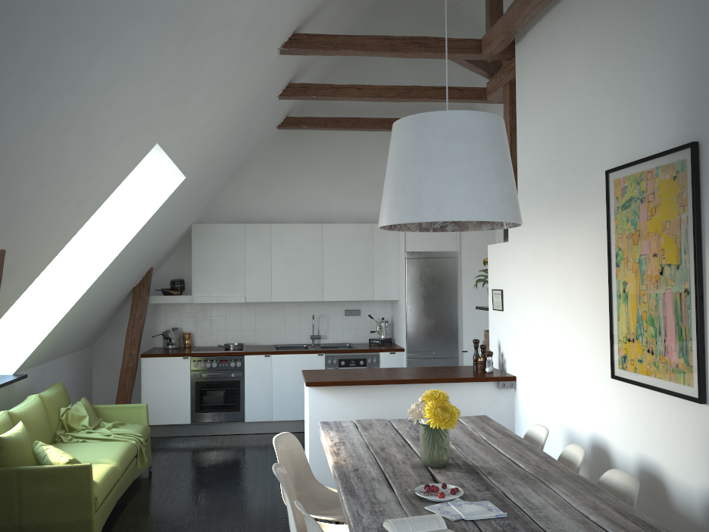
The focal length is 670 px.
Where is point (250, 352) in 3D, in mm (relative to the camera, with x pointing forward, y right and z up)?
(7432, -1154, -960)

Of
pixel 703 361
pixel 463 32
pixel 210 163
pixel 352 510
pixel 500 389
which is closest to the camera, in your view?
pixel 352 510

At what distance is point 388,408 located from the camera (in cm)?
530

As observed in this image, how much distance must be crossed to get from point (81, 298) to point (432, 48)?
11.7 feet

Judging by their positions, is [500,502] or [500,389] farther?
[500,389]

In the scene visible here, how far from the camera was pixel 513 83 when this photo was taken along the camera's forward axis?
559 centimetres

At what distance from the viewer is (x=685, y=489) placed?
3193 mm

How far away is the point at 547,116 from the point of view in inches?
186

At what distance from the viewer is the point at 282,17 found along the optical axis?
465 centimetres

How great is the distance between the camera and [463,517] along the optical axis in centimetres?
255

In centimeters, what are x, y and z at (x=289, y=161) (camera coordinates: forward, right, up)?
(828, -80, 129)

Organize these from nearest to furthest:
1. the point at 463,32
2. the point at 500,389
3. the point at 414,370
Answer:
the point at 500,389 < the point at 414,370 < the point at 463,32

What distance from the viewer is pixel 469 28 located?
25.4 ft

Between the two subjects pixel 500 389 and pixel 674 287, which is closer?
pixel 674 287

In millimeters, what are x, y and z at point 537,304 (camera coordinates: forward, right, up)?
(4939, 1340, -280)

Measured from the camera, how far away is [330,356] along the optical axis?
24.7ft

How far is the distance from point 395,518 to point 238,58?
10.4 ft

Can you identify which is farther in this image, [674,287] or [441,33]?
[441,33]

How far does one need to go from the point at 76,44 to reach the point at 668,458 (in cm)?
324

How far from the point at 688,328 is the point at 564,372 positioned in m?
1.45

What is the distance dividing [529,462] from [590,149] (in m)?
1.93

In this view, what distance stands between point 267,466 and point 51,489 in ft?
8.01

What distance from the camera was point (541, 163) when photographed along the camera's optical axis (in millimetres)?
4845
